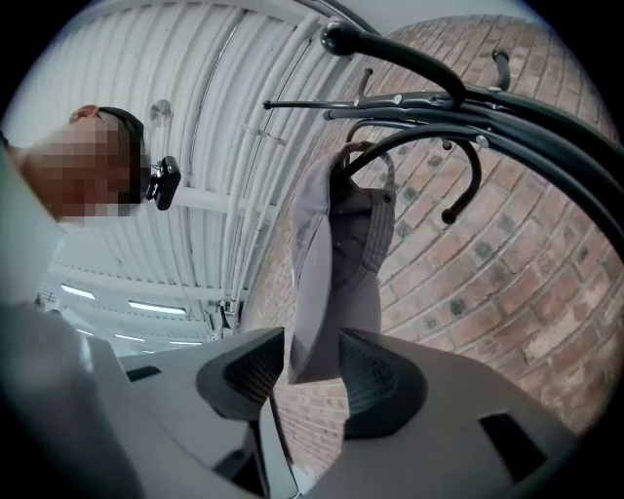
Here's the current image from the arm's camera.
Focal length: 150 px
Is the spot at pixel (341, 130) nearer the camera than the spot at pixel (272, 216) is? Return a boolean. true
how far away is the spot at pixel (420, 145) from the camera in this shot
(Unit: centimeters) about 33 centimetres
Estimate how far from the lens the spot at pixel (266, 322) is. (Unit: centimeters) about 136 centimetres
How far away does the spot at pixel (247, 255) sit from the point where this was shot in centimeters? about 173 centimetres
